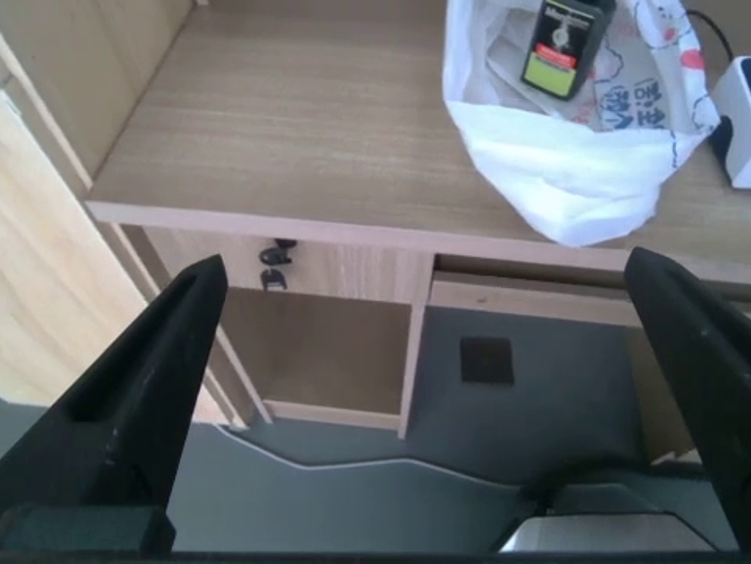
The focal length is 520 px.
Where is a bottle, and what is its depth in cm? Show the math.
Position in the image: (571, 24)
Opposite edges: (535, 27), (595, 53)
Span in the image = √((595 − 535)² + (53 − 27)²) = 65 px
Physical span ≈ 6.4 cm
Depth = focal length × physical span ÷ span in the image = 520 × 6.4 ÷ 65 = 51.2 cm
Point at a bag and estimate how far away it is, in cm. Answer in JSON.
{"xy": [579, 157], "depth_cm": 40.2}
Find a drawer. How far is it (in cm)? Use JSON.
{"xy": [335, 271], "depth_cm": 53.6}
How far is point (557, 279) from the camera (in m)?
0.55
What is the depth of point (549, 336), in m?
1.20
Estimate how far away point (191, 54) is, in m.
0.58
